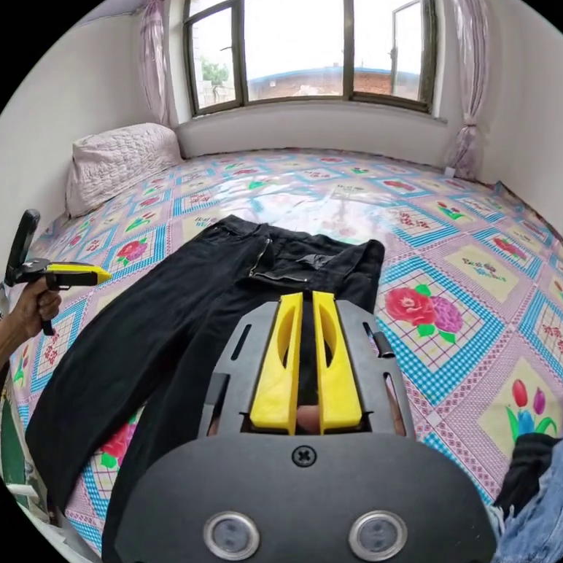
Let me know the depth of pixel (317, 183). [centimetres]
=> It's 93.8 centimetres away.
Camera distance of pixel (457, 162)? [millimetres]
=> Around 1073 millimetres.
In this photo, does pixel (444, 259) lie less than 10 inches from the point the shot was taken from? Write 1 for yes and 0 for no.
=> 0
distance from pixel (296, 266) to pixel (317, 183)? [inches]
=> roughly 26.4 inches
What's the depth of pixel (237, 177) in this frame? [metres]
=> About 1.138 metres from the camera.
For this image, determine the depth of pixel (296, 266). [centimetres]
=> Depth: 45.4 centimetres.
